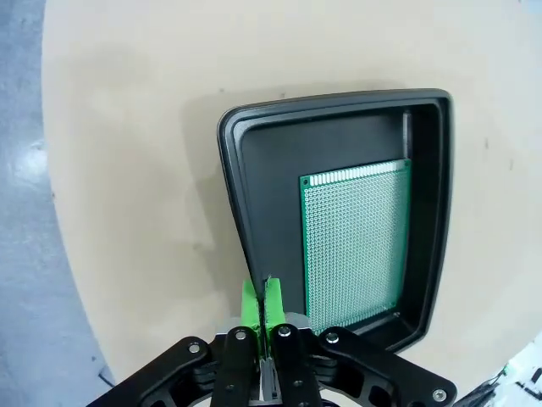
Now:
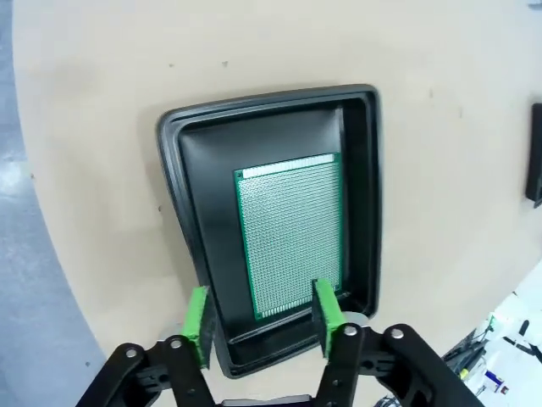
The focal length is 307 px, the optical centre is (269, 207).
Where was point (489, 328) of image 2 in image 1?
[502, 373]
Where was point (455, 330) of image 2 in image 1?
[471, 379]
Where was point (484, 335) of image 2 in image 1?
[497, 379]
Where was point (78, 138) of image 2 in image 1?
[111, 158]
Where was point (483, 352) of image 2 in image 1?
[493, 395]
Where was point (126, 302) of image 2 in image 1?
[147, 336]
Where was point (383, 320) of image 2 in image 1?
hidden
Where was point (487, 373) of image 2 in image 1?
out of view
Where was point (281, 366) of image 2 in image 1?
hidden
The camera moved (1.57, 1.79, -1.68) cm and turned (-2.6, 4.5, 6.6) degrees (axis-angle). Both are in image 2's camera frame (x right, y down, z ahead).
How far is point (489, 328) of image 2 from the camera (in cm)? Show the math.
Match in image 1: (502, 373)
Lens distortion: too large to triangulate
Estimated depth ≈ 79.2 cm
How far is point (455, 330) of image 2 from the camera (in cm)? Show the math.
Match in image 1: (471, 379)
Lens distortion: too large to triangulate
Estimated depth ≈ 41.3 cm
